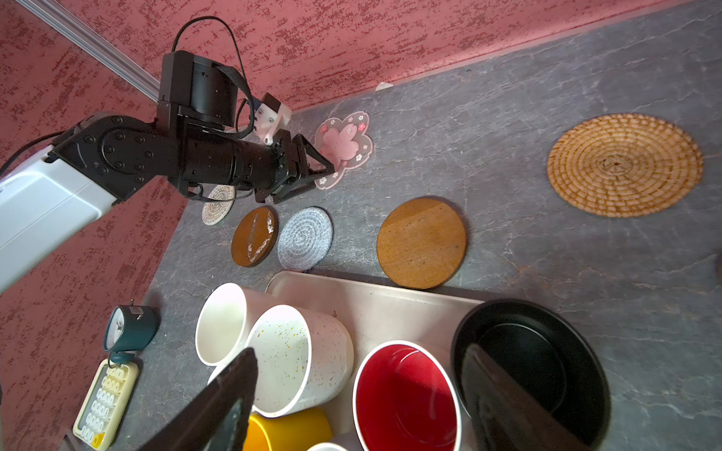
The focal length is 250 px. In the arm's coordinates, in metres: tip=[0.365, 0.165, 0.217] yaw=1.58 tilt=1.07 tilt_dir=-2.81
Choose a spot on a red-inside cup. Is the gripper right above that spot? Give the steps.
Red-inside cup: pixel (406, 394)
Where the gripper would land: (436, 371)
Offset right in the image ≈ -0.051 m
Offset up in the image ≈ -0.019 m
Image right, in the arm's axes = (cos(yaw), sin(yaw)) = (cos(1.58), sin(1.58)) = (-0.009, 1.000)
Image up, in the arm's axes = (-sin(yaw), cos(yaw)) = (-1.000, -0.009)
Move = offset right · image right + offset up · image up = -0.051 · (-0.009, 1.000) + (-0.019) · (-1.000, -0.009) = (0.019, -0.051) m
Goal = tip + move = (0.365, 0.165) + (0.019, -0.051) = (0.384, 0.114) m
Length of the move = √(0.019² + (-0.051)²) = 0.054 m
Lined up (within 0.02 m)? 0.054 ≥ 0.02, so no
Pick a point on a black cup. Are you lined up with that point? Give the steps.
Black cup: pixel (546, 351)
Where the gripper would land: (436, 371)
Offset right in the image ≈ 0.076 m
Offset up in the image ≈ 0.015 m
Image right, in the arm's axes = (cos(yaw), sin(yaw)) = (cos(1.58), sin(1.58)) = (-0.009, 1.000)
Image up, in the arm's axes = (-sin(yaw), cos(yaw)) = (-1.000, -0.009)
Move = offset right · image right + offset up · image up = 0.076 · (-0.009, 1.000) + 0.015 · (-1.000, -0.009) = (-0.016, 0.076) m
Goal = tip + move = (0.365, 0.165) + (-0.016, 0.076) = (0.349, 0.241) m
Length of the move = √((-0.016)² + 0.076²) = 0.078 m
Lined up (within 0.02 m)? 0.078 ≥ 0.02, so no
